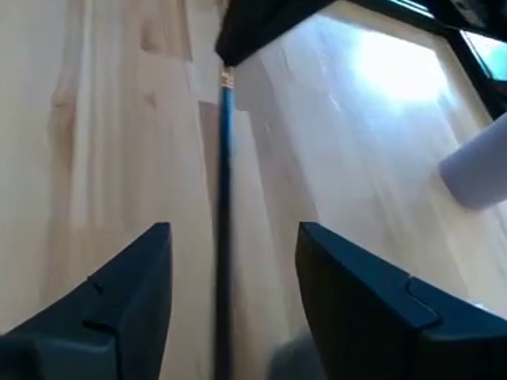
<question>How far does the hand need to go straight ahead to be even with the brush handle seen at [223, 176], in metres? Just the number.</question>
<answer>0.18</answer>
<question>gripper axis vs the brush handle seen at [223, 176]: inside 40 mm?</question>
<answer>no</answer>
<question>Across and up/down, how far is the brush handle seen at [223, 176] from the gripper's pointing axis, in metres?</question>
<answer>0.01 to the right / 0.06 down</answer>
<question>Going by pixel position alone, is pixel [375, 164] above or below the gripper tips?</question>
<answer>above</answer>
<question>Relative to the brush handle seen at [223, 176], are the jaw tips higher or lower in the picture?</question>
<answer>lower</answer>
